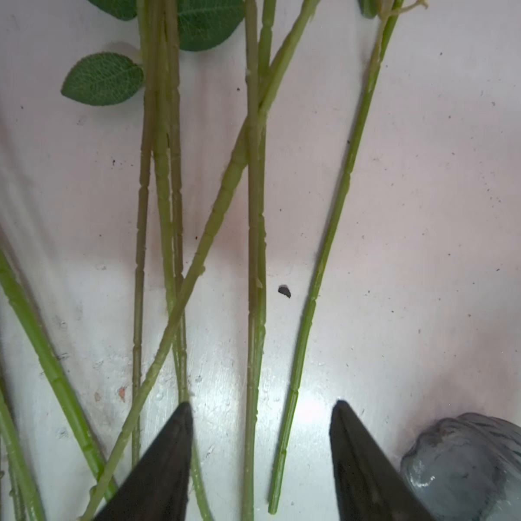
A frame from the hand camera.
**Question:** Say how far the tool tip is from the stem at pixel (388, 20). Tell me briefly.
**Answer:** My estimate: 191 mm.

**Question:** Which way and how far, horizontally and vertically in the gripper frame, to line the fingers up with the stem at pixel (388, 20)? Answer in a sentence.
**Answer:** Move 69 mm to the right and 123 mm up.

